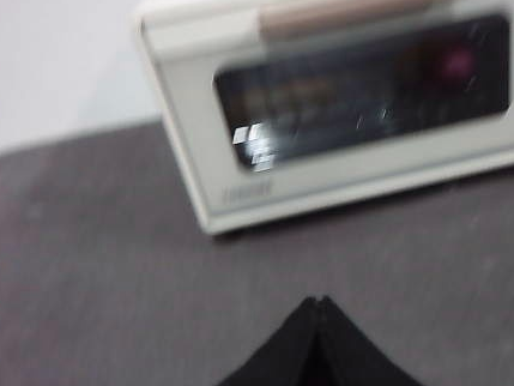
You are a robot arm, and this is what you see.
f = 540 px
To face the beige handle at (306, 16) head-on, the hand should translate 0.008 m left and 0.063 m up.
